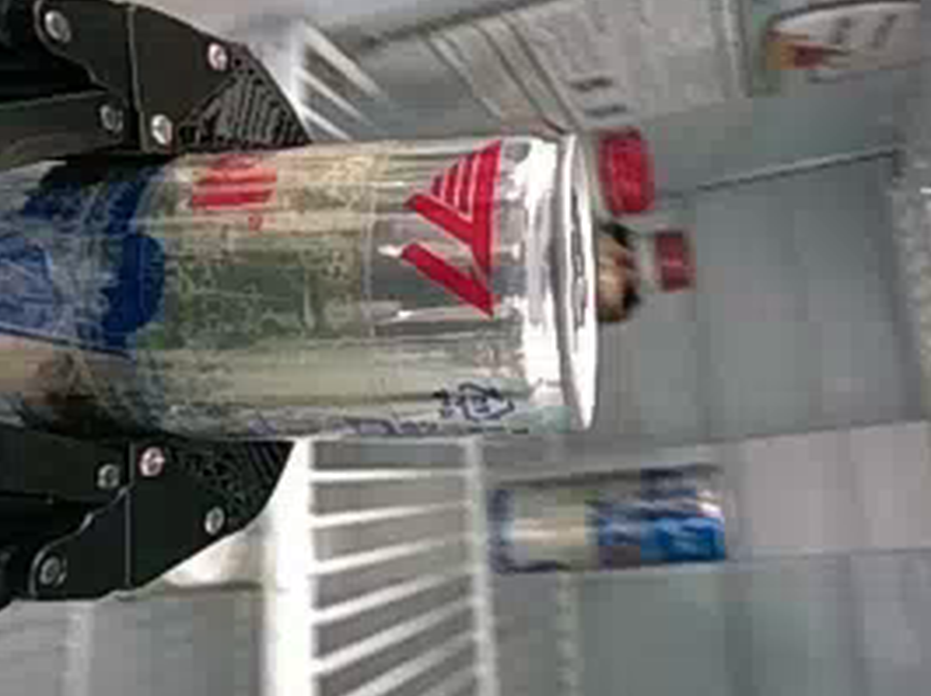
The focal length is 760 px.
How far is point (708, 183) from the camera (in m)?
0.57
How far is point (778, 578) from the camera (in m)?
0.54
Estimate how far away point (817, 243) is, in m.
0.58
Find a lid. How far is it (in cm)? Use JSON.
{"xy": [628, 180], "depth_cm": 31.2}
